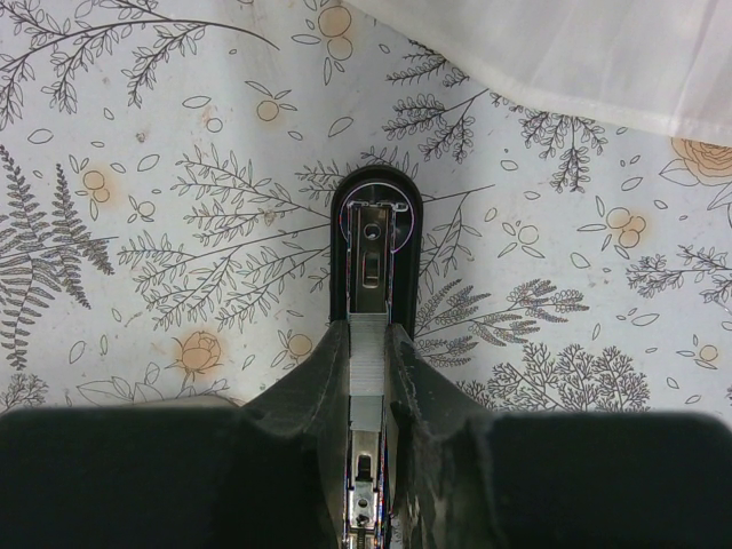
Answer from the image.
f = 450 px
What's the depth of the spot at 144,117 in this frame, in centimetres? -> about 17.8 centimetres
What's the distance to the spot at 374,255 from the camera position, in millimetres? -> about 166 millimetres
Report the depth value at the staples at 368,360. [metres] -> about 0.159 metres
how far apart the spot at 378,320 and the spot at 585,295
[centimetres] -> about 9.1 centimetres
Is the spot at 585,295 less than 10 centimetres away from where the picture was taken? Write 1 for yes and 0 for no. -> 0
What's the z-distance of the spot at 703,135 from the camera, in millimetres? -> about 168 millimetres
